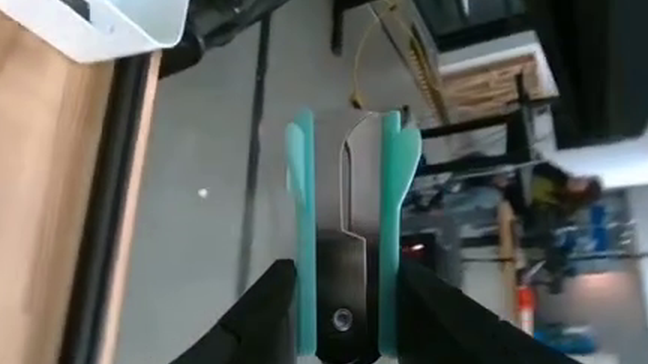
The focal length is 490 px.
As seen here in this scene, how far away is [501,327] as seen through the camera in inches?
2.89

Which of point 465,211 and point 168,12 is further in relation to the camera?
point 465,211

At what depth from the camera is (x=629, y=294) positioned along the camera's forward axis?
12.090ft

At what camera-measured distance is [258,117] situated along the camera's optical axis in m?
2.21

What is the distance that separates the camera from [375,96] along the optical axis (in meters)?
3.70

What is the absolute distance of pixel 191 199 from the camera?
1.73 metres

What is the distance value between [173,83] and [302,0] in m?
1.34

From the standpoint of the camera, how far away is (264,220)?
214.7 centimetres

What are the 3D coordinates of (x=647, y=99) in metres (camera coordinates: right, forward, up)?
(0.077, 0.118, 0.020)

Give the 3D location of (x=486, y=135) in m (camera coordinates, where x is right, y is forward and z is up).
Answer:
(1.310, 3.982, 0.374)

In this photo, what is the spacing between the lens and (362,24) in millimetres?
3646

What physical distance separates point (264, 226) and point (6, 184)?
184.6cm

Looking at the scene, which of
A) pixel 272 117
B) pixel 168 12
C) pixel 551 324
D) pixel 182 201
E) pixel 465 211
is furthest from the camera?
pixel 551 324

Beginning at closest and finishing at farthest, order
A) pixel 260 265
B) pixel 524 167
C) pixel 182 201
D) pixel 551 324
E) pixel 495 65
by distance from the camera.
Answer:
pixel 182 201 < pixel 260 265 < pixel 524 167 < pixel 551 324 < pixel 495 65

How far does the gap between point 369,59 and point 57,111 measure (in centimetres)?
351.9

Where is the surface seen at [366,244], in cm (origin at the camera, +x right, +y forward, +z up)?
(0.9, 10.5, -1.4)

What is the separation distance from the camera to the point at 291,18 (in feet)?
8.69

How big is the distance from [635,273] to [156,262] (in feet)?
11.97

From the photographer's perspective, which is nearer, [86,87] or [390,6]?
[86,87]

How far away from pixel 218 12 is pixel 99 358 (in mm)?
1372

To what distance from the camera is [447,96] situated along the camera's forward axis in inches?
201.59

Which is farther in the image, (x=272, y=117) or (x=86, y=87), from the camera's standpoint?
(x=272, y=117)

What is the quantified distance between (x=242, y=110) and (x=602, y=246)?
3239 mm
